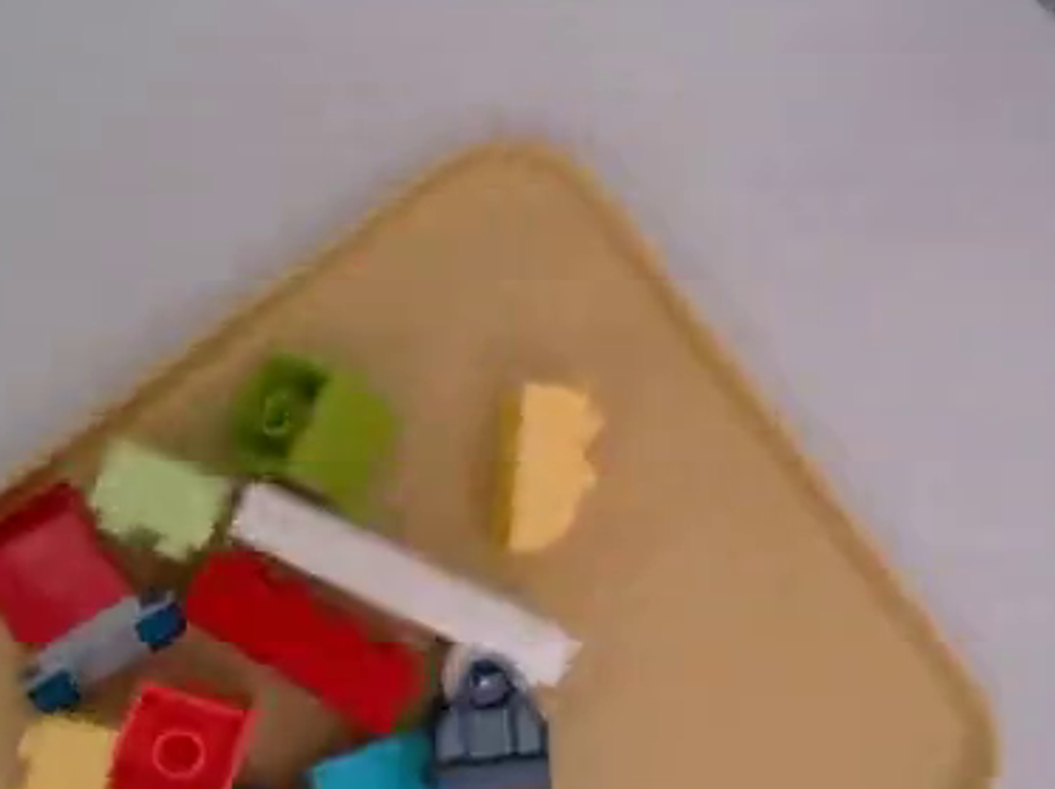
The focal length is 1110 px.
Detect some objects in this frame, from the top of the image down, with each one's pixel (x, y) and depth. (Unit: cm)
green toy brick: [309, 425]; 30.3 cm
light yellow toy piece: [547, 479]; 31.4 cm
green toy brick: [140, 493]; 29.4 cm
white toy brick: [363, 564]; 29.5 cm
red toy brick: [239, 598]; 29.6 cm

